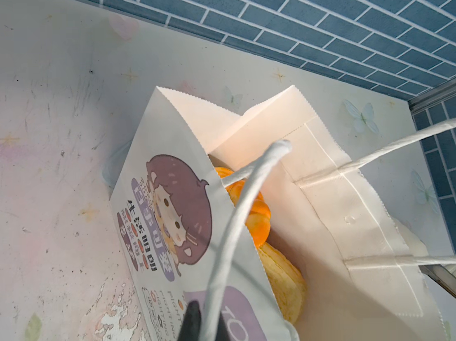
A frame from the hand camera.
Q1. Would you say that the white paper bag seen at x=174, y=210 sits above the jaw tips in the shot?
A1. yes

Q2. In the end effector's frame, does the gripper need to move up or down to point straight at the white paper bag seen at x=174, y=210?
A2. down

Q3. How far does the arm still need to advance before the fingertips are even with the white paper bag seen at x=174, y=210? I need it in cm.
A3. 8.1 cm

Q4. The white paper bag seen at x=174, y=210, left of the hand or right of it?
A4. left

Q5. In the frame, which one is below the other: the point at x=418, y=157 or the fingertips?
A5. the fingertips

